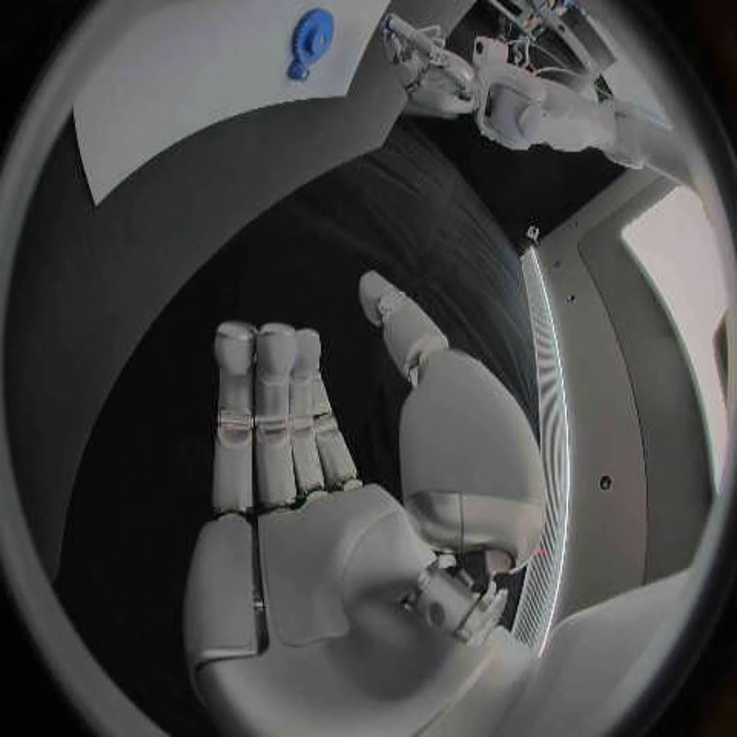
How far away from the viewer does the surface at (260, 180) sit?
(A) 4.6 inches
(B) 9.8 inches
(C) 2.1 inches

B

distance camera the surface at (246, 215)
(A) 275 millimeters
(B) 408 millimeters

A

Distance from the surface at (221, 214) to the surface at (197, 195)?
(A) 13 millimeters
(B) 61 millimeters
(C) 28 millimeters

B

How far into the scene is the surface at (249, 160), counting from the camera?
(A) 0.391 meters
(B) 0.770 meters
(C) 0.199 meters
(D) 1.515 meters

C

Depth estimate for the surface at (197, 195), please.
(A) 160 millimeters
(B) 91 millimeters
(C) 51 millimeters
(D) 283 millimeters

A

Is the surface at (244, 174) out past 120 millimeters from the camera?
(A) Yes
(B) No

A

